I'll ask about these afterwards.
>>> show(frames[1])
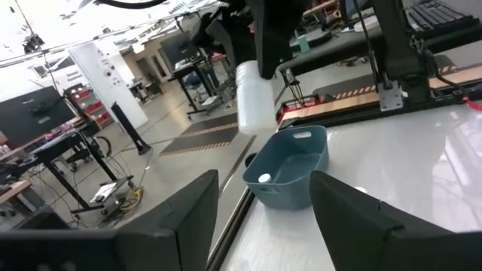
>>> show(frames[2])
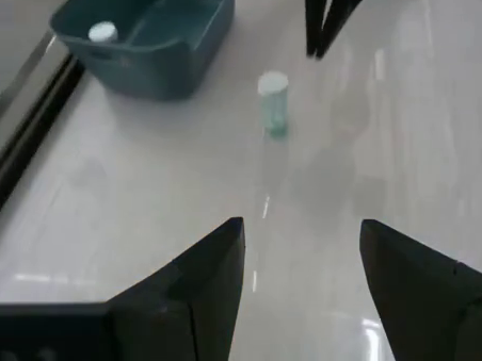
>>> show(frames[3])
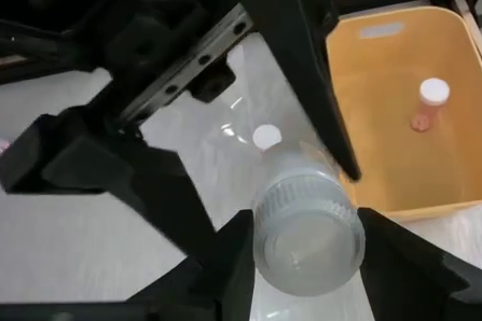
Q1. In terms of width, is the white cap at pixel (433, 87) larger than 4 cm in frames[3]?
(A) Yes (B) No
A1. (B)

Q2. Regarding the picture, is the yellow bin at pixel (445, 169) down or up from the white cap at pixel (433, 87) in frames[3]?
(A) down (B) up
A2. (A)

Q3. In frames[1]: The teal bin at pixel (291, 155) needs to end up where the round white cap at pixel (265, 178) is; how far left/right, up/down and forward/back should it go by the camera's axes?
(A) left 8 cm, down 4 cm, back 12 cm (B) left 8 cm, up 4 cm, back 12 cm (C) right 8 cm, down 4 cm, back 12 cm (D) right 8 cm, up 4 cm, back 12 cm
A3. (A)

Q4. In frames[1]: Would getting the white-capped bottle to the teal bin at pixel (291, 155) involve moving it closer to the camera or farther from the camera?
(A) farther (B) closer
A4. (A)

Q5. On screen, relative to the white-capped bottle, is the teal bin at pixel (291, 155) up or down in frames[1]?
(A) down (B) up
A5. (A)

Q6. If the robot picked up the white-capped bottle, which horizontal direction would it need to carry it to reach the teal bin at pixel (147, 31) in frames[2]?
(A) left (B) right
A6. (A)

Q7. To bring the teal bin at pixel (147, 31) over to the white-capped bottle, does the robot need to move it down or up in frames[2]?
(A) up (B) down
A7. (B)

